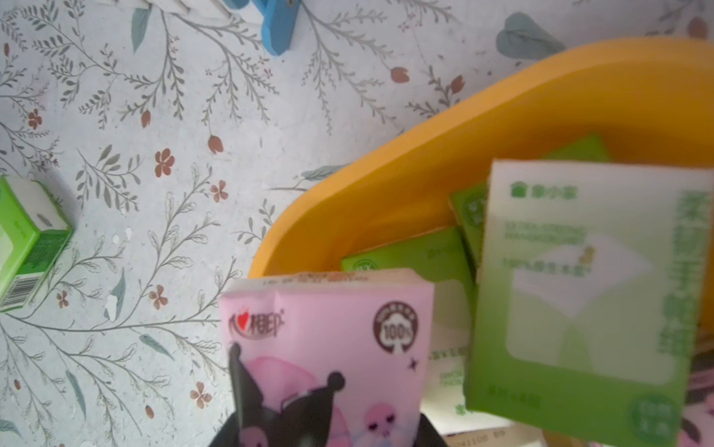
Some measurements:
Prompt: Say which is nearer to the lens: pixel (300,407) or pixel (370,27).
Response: pixel (300,407)

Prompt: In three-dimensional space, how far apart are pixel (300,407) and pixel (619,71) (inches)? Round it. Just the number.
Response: 4

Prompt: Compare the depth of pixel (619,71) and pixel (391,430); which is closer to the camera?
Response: pixel (391,430)

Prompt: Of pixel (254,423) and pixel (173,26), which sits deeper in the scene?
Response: pixel (173,26)

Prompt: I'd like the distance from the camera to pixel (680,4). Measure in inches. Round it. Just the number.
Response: 6

